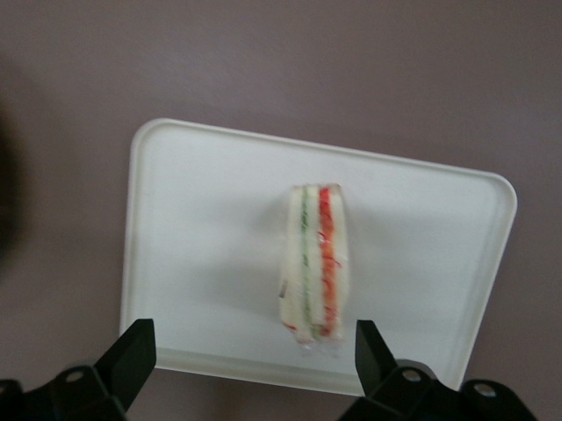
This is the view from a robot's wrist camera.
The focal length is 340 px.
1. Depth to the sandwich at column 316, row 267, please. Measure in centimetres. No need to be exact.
The range from the camera to the sandwich at column 316, row 267 is 33 cm.
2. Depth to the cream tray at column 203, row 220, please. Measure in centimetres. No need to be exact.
The range from the camera to the cream tray at column 203, row 220 is 35 cm.
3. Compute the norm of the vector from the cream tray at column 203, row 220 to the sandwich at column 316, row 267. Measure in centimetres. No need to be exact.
The segment joining the cream tray at column 203, row 220 and the sandwich at column 316, row 267 has a length of 12 cm.
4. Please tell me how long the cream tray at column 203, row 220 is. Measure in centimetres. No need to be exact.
End to end, the cream tray at column 203, row 220 spans about 39 cm.
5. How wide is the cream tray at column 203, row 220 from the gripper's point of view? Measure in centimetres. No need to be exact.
For the cream tray at column 203, row 220, the width is 27 cm.
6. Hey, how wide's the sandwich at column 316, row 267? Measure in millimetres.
From the image, the width of the sandwich at column 316, row 267 is estimated at 70 mm.
